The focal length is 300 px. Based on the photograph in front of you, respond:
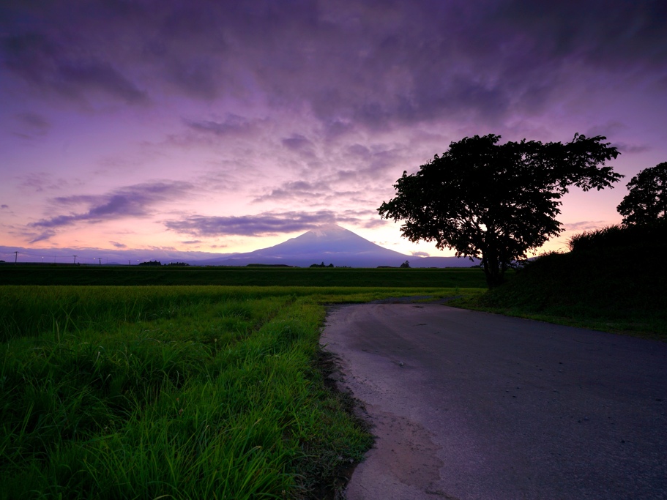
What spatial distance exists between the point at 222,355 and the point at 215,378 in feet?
2.26

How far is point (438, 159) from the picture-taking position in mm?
15008

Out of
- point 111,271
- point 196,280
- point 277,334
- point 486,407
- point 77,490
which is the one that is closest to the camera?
point 77,490

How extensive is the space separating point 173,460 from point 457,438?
2305mm

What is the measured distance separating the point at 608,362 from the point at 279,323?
5.99 m

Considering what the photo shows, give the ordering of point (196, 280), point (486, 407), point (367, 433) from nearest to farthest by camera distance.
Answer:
point (367, 433), point (486, 407), point (196, 280)

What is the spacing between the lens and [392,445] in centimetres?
267

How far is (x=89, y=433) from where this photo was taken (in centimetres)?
252

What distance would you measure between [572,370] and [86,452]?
19.1 feet

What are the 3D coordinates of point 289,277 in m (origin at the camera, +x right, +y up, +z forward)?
(-7.14, -4.65, 48.98)

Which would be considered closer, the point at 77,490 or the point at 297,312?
the point at 77,490

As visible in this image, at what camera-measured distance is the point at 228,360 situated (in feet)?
13.7

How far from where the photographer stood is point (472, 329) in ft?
26.4

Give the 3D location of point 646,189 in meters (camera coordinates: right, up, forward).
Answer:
(25.41, 4.79, 25.35)

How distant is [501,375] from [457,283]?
43553 mm

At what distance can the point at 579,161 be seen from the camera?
46.0ft

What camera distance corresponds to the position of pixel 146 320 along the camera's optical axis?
28.2 feet

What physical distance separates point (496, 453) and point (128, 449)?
110 inches

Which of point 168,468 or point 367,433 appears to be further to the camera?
point 367,433

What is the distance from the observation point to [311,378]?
4144 mm

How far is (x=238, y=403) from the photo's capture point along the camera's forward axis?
2.96 m

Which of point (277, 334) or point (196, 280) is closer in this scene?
point (277, 334)

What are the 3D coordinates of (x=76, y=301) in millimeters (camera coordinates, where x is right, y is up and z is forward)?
(-7406, -1525, 8586)
